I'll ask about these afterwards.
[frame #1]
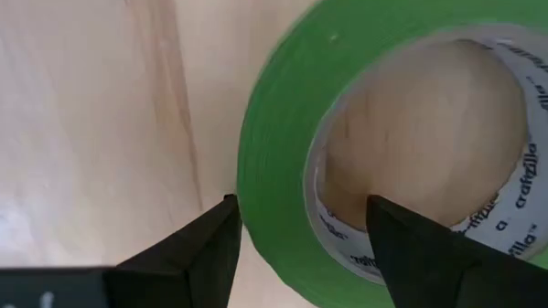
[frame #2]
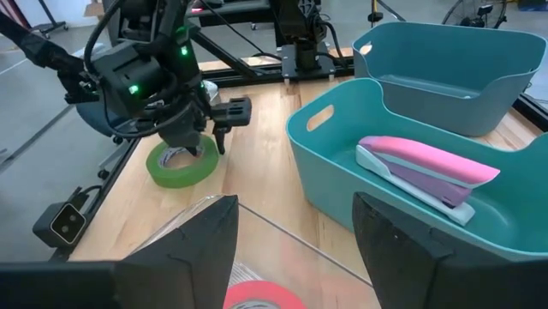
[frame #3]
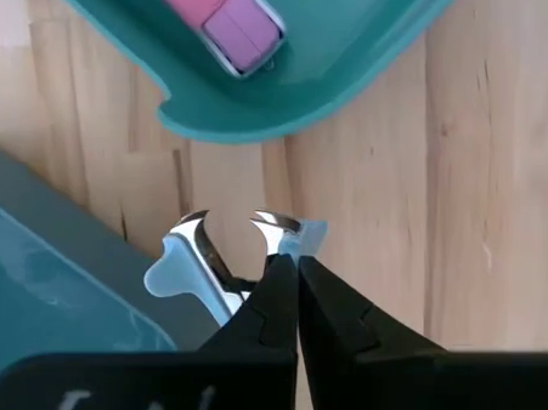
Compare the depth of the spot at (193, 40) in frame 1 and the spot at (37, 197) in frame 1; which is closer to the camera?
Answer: The spot at (193, 40) in frame 1.
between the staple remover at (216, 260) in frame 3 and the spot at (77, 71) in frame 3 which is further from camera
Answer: The spot at (77, 71) in frame 3.
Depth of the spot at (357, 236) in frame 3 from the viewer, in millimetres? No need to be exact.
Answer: 234 mm.
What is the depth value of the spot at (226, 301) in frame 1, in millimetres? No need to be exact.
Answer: 87 mm.
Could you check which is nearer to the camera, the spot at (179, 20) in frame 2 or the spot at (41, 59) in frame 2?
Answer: The spot at (179, 20) in frame 2.
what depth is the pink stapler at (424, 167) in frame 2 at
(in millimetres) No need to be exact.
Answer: 341 mm.
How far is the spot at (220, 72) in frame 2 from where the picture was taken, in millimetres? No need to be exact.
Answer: 725 mm.
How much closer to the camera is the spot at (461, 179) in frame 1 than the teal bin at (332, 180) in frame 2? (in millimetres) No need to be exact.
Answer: 189 mm.
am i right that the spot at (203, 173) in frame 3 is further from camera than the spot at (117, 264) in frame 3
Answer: Yes.
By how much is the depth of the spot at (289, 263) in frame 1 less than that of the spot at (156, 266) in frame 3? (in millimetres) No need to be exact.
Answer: 39 mm.
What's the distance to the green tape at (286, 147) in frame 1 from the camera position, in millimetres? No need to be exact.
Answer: 80 mm.
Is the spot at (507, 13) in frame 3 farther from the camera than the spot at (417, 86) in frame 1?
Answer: Yes.
